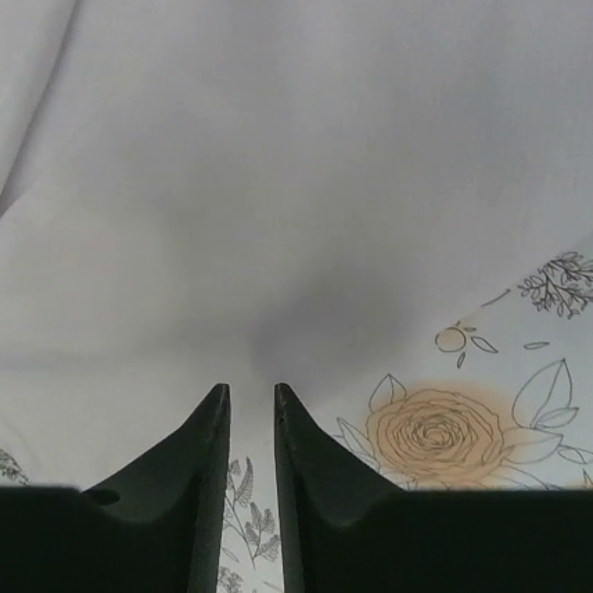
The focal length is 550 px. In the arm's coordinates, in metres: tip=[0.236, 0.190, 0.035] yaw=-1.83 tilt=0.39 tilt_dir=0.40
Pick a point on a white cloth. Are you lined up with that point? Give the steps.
White cloth: pixel (302, 173)
Where the gripper would land: (269, 348)
Error right in the picture ≈ 0.009 m
Error up in the picture ≈ 0.056 m
Picture right, in the arm's axes = (cos(yaw), sin(yaw)) = (cos(-1.83), sin(-1.83)) = (-0.256, -0.967)
Picture up, in the arm's axes = (-sin(yaw), cos(yaw)) = (0.967, -0.256)
Move = error right × picture right + error up × picture up = 0.009 × (-0.256, -0.967) + 0.056 × (0.967, -0.256) = (0.052, -0.023) m
Goal = tip + move = (0.236, 0.190) + (0.052, -0.023) = (0.288, 0.167) m
Distance to move = √(0.052² + (-0.023)²) = 0.057 m
Lined up (within 0.02 m)? 0.057 ≥ 0.02, so no
